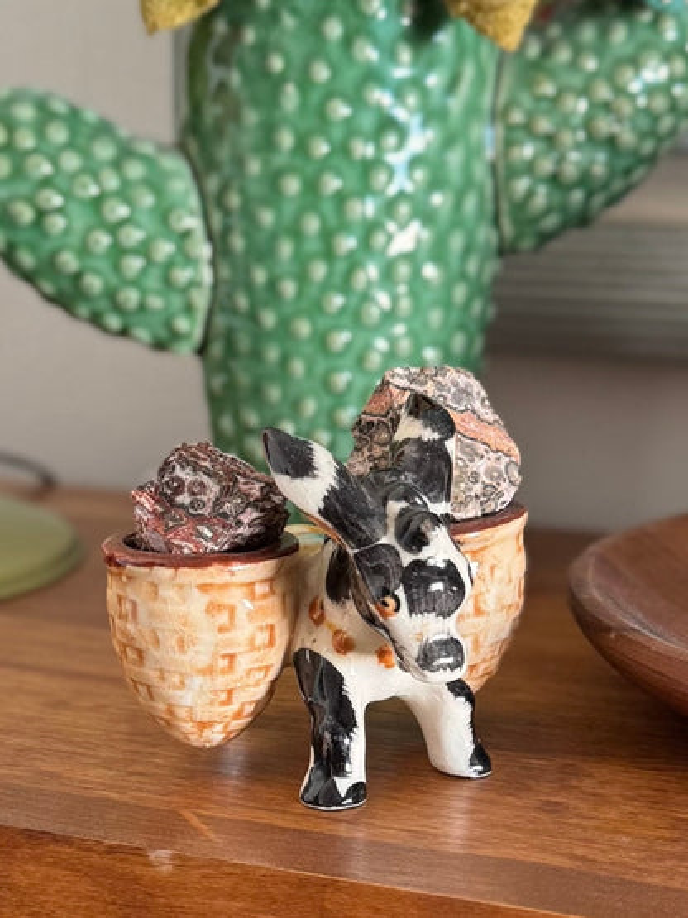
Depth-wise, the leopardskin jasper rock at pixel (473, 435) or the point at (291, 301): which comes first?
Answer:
The leopardskin jasper rock at pixel (473, 435).
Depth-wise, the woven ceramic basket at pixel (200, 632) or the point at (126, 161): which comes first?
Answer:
The woven ceramic basket at pixel (200, 632).
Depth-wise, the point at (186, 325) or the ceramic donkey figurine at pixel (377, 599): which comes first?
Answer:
The ceramic donkey figurine at pixel (377, 599).
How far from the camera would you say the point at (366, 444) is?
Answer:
~51.5 centimeters.
